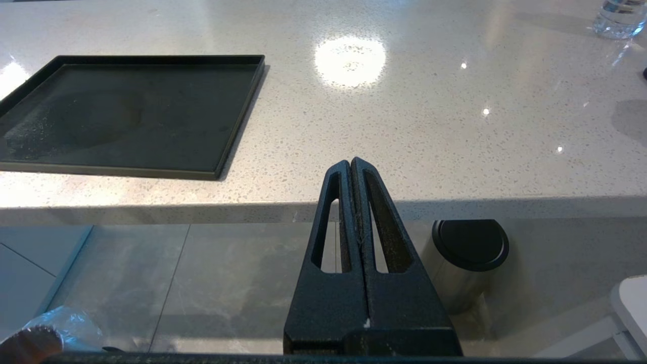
[request] Judging from the image, how far is the steel bin at x=464, y=258 from the point at x=467, y=115 in cm? Tell me briefly.
[reply] It comes to 50.2 centimeters.
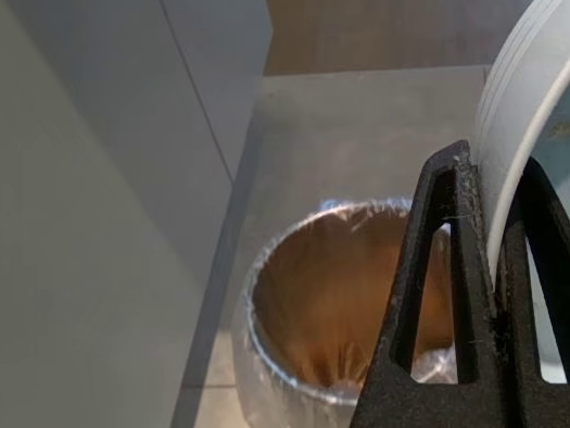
[request] Judging from the image, how far is the point at x=331, y=25 from the trash bin at x=327, y=313 in cm? Tell me briefly.
[reply] It comes to 68.5 centimeters.
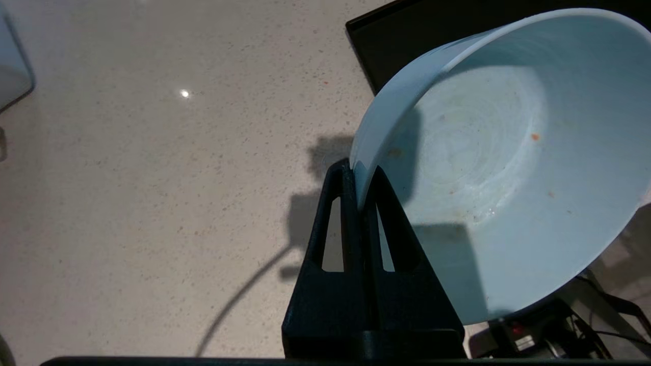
[request] Judging from the image, how far is the point at x=320, y=127 from the point at x=164, y=159 in cm? Tell me briefly.
[reply] It comes to 17.2 centimeters.
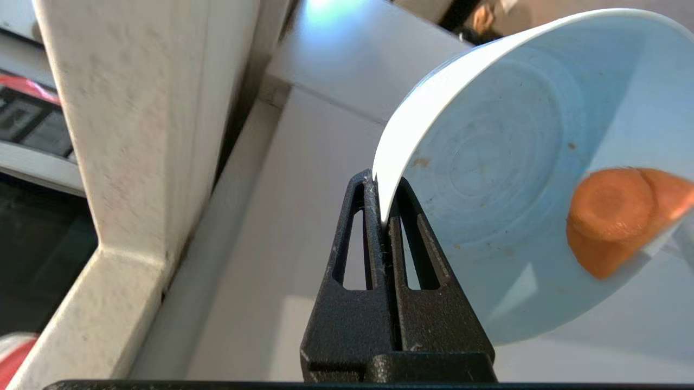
[request] Judging from the image, how far is the dish at x=520, y=179 from the point at x=173, y=123 in cm? Tell me briefly.
[reply] It comes to 16.9 centimeters.
